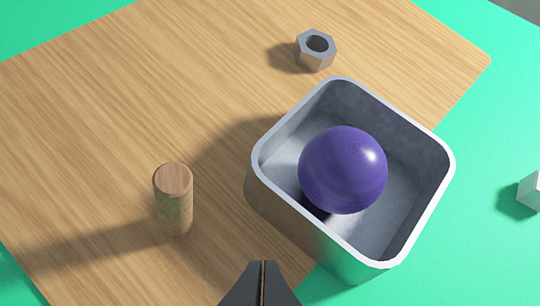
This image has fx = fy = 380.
Input: Looking at the image, how far left or right of the fingertips is the cylinder at (174, 199)?
Output: 43mm left or so.
Input: Looking at the image, how far left or right of the fingertips is point (139, 218)?
Output: 79mm left or so.
Input: Looking at the image, how far left or right of the fingertips is the ball at (342, 170)?
Output: 44mm right or so.
Input: Looking at the image, how far left or right of the fingertips is the block at (530, 190)?
Output: 198mm right or so.
Input: Looking at the image, how far left or right of the fingertips is point (63, 210)?
Output: 124mm left or so.
Input: Looking at the image, how far left or right of the fingertips is the nut at (316, 44)?
Output: 43mm right or so.
Input: Find the left/right offset of the tray at (368, 228) relative to the tips of the gripper.
Output: 69mm right to line up with the tray at (368, 228).
